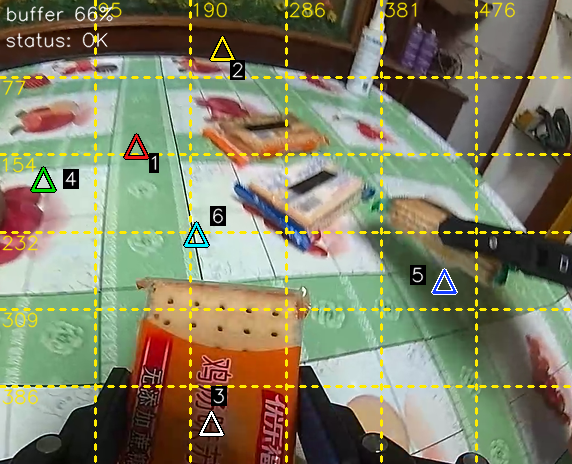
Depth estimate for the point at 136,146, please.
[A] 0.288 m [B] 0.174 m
A
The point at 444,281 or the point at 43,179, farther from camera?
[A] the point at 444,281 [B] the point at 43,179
A
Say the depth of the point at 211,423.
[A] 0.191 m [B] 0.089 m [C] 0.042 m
B
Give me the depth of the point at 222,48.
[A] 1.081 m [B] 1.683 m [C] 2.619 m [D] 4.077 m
A
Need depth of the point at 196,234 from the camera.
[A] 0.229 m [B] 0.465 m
A
